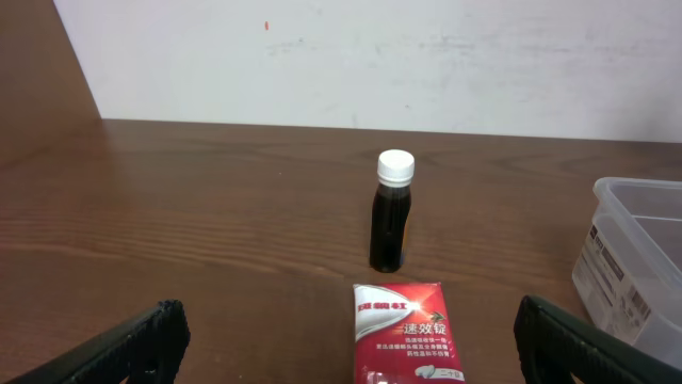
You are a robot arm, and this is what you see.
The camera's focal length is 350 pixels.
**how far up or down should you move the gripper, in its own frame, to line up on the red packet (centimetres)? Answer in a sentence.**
In the gripper frame, the vertical correction needed to align with the red packet is 11.8 centimetres down.

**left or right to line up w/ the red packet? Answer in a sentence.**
In the photo, the red packet is found to the right of the gripper.

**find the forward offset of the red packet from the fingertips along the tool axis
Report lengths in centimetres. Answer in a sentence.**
The axial distance from the jaws to the red packet is 8.6 centimetres.

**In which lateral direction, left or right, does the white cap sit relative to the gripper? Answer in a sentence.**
To grasp the white cap, the jaws have to slide right.

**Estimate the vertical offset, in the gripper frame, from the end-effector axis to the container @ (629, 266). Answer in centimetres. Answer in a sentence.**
In the gripper's own frame, the vertical correction needed to align with the container @ (629, 266) is 6.9 centimetres down.

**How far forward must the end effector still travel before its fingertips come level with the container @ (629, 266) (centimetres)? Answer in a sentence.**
The approach-axis offset between the TCP and the container @ (629, 266) is 10.9 centimetres.

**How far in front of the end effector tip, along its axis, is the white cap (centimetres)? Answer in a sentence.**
Counting only the direction the gripper points, the white cap is ahead of the jaw tips by 19.3 centimetres.

